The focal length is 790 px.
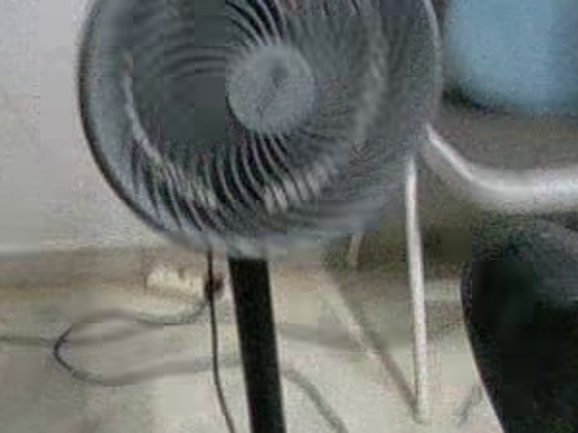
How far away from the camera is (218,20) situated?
533 mm

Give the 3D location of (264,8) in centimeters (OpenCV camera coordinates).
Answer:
(-1.8, -14.0, 53.6)

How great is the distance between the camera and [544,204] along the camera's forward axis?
3.398ft

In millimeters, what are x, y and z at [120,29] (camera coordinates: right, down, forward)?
(-112, -124, 512)

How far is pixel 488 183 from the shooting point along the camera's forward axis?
1026 millimetres

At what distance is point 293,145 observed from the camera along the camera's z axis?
0.574 metres

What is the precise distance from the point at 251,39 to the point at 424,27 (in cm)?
12.5

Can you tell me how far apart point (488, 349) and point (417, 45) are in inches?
19.74

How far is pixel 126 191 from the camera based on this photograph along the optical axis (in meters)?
0.541

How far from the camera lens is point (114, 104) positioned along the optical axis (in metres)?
0.529

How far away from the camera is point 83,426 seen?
109.4cm

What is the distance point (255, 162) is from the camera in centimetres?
56.8

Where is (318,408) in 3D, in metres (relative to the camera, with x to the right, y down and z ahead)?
(0.041, 0.282, 1.158)

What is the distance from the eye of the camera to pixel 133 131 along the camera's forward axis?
543 mm
